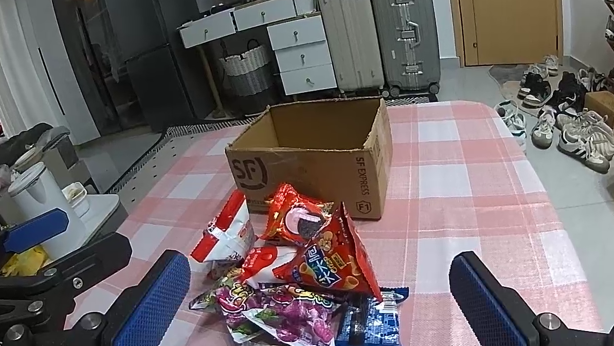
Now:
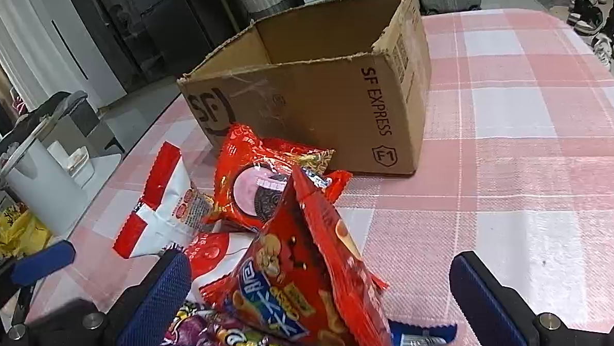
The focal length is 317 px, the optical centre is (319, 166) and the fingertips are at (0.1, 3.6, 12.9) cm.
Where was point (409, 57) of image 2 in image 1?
[380, 147]
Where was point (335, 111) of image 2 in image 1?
[337, 179]
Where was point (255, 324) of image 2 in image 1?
[308, 282]
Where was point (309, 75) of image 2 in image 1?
[324, 158]
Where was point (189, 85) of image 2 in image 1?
[236, 152]
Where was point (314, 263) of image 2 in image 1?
[348, 244]
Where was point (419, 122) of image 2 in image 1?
[384, 188]
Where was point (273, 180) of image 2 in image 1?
[308, 215]
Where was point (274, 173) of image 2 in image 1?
[309, 211]
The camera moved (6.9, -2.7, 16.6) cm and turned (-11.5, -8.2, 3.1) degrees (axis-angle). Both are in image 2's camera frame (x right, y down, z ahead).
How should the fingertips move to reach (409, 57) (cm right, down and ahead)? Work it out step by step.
In image 1: (380, 147)
Lens distortion: too large to triangulate
Depth by eye ≈ 25.2 cm
Right of the camera ≈ 7.7 cm
Down from the camera ≈ -9.4 cm
Offset = (right, down, depth) - fingertips = (7.7, -9.4, 25.2) - (0.1, 3.6, 12.9) = (7.6, -13.0, 12.3) cm
Between the fingers? no
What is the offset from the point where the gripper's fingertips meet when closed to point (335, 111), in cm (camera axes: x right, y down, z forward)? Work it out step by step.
In image 1: (337, 179)
Lens distortion: small
Without the rotation = (337, 179) rotated by (11.5, 8.2, -3.1) degrees = (383, 112)
Parallax in x = 383 - 335 = 48 px
Pixels from centre = 383 - 319 = 64 px
Depth = (focal length · move right - pixels from centre · move ahead) / parallax = (317 · 6.9 - 64 · 16.6) / 48 = (2187.3 - 1062.4) / 48 = 1124.9 / 48 = 23.4 cm
Right of the camera = (x - centre x) · depth / focal length = (335 - 319) · 23.4 / 317 = 1.2 cm
Down from the camera = (y - centre y) · depth / focal length = (111 - 166) · 23.4 / 317 = -4.1 cm
Offset = (right, down, depth) - fingertips = (1.2, -4.1, 23.4) - (0.1, 3.6, 12.9) = (1.1, -7.7, 10.5) cm
Between the fingers? no
